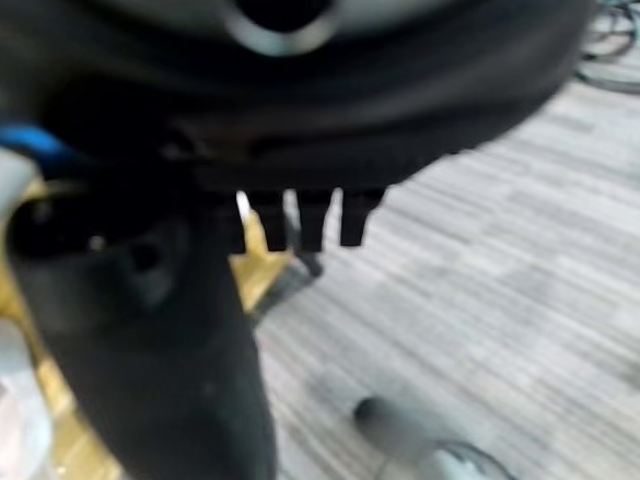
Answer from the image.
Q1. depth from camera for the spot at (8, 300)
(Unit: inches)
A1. approximately 16.4 in

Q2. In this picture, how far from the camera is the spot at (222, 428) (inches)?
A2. approximately 2.3 in

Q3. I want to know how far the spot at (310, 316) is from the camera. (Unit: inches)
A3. approximately 23.4 in

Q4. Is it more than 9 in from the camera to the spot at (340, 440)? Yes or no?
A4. yes

